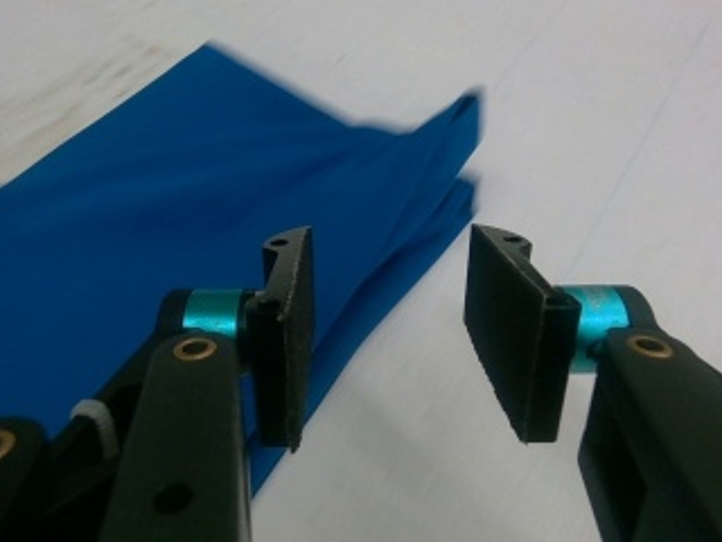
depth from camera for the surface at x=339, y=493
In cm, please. 14.7 cm
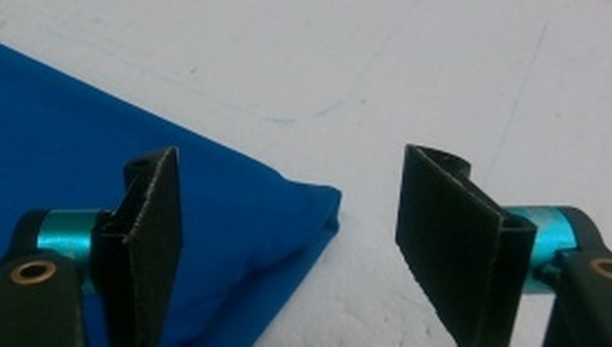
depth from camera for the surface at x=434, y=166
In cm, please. 10.0 cm
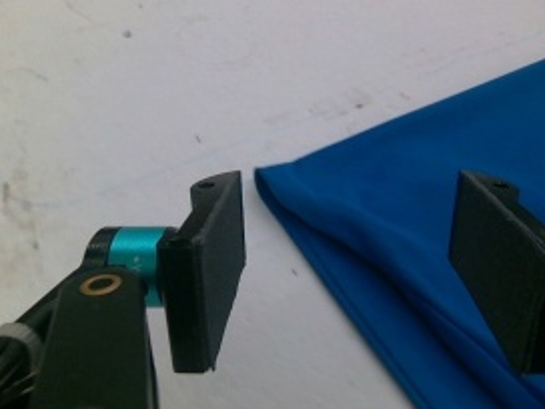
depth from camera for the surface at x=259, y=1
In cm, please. 31.5 cm
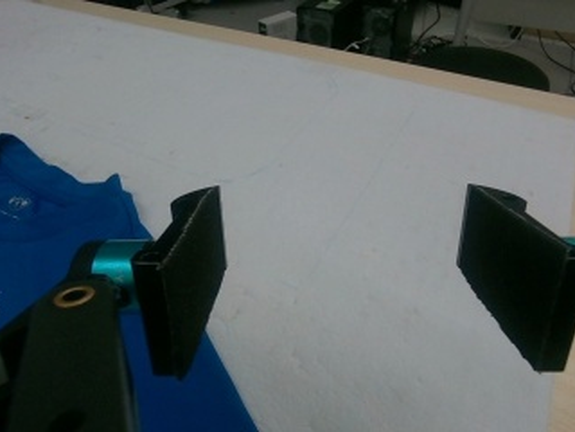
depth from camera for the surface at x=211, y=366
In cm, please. 17.9 cm
